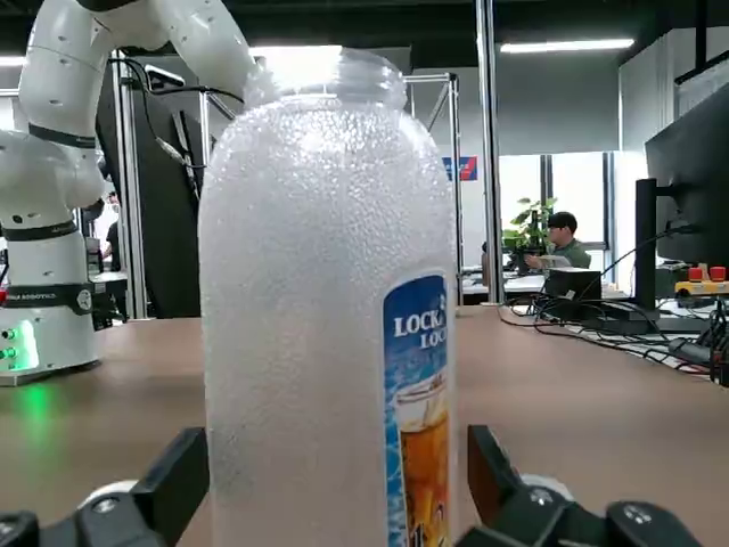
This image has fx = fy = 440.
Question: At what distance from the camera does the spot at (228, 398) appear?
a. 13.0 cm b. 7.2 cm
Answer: a

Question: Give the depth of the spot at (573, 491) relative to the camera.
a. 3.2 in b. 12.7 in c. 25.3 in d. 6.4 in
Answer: b

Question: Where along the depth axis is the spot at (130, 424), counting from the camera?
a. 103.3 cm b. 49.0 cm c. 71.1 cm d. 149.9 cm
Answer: b

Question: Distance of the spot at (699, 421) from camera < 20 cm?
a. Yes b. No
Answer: b

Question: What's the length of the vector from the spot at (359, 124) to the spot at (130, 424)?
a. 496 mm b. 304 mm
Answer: a

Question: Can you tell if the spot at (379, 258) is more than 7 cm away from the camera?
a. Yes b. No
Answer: a

